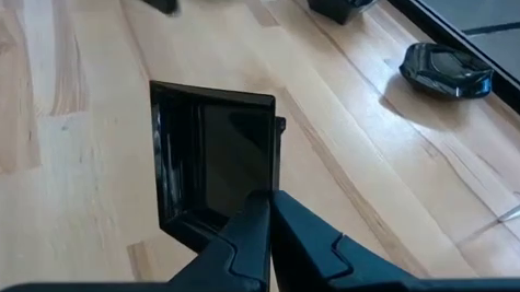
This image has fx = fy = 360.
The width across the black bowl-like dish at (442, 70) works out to 9 centimeters.
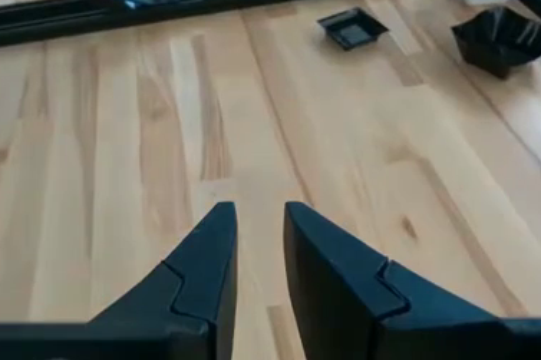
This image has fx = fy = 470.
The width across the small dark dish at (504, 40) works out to 8 centimeters.
